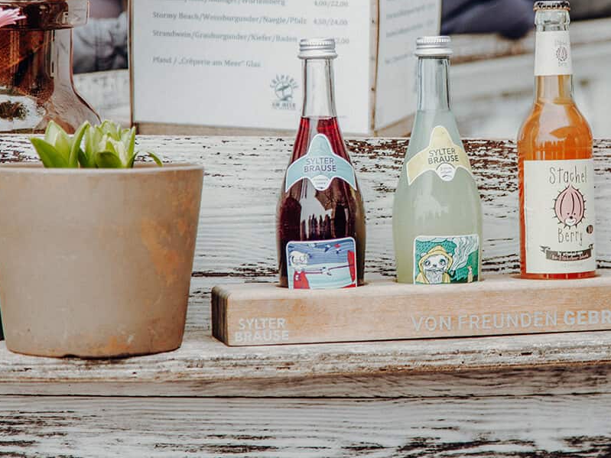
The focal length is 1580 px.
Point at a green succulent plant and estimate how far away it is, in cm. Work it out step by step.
Position in the image: (89, 147)
Endpoints: (33, 145), (156, 155)
Span in the image = sqrt((156 - 33)**2 + (155 - 145)**2) = 123 px
Physical span ~ 9.4 cm
Distance = focal length * physical span / span in the image = 1580 * 9.4 / 123 = 120.7 cm
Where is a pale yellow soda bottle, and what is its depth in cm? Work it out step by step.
Position in the image: (437, 185)
Endpoints: (431, 38), (439, 282)
Span in the image = sqrt((439 - 431)**2 + (282 - 38)**2) = 244 px
Physical span ~ 20.0 cm
Distance = focal length * physical span / span in the image = 1580 * 20.0 / 244 = 129.5 cm
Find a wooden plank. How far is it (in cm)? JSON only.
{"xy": [439, 310], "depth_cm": 126.5}
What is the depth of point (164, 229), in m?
1.199
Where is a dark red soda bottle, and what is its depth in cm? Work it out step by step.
Position in the image: (320, 190)
Endpoints: (316, 39), (322, 287)
Span in the image = sqrt((322 - 316)**2 + (287 - 39)**2) = 248 px
Physical span ~ 19.9 cm
Distance = focal length * physical span / span in the image = 1580 * 19.9 / 248 = 126.8 cm
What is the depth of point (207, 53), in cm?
137.2
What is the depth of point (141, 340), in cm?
119.8
